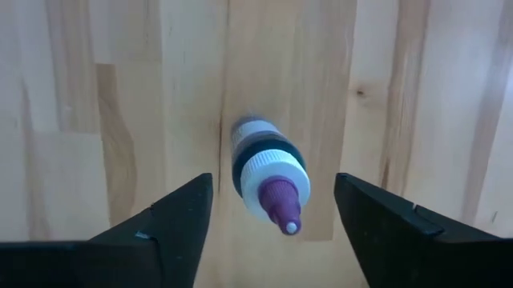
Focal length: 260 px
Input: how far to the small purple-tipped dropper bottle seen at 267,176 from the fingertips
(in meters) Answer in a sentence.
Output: Measured at the fingertips, my distance to the small purple-tipped dropper bottle seen at 267,176 is 0.014 m.
